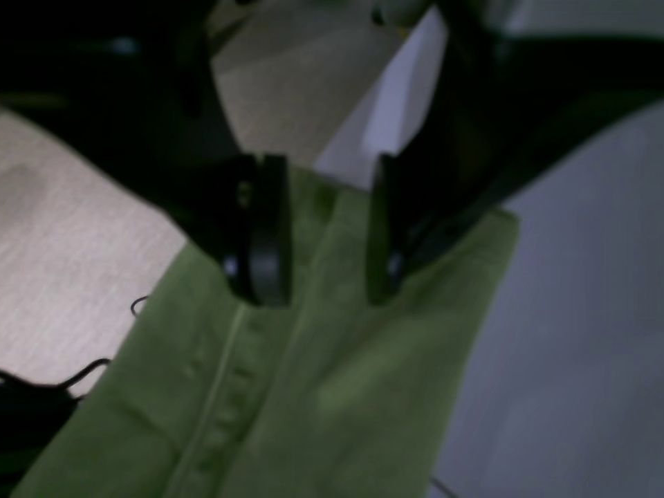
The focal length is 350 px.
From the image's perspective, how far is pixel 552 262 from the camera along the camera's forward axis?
0.476 ft

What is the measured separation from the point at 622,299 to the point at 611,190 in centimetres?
4.4

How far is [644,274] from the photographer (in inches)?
5.42

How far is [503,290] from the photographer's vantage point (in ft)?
0.474

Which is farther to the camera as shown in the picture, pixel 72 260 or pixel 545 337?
pixel 72 260

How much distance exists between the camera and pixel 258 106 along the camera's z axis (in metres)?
1.117

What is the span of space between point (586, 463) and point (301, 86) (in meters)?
1.155

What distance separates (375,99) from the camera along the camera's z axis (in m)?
0.191

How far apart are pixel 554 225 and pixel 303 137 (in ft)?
3.179

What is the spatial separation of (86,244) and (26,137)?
526 millimetres

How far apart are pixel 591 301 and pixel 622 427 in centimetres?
4.2

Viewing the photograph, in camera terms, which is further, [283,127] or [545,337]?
[283,127]

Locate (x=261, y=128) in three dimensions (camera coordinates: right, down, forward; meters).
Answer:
(-0.220, -0.372, 1.087)

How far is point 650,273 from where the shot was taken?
0.137 meters

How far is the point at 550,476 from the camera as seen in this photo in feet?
0.402

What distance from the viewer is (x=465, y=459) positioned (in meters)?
0.129

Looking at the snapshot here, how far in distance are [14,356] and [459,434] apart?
119.3 centimetres

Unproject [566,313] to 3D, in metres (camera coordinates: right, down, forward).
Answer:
(0.086, 0.024, 0.138)

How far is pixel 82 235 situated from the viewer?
102.5cm

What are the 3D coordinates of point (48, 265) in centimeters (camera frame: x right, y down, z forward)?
(-78.6, 4.7, 100.9)
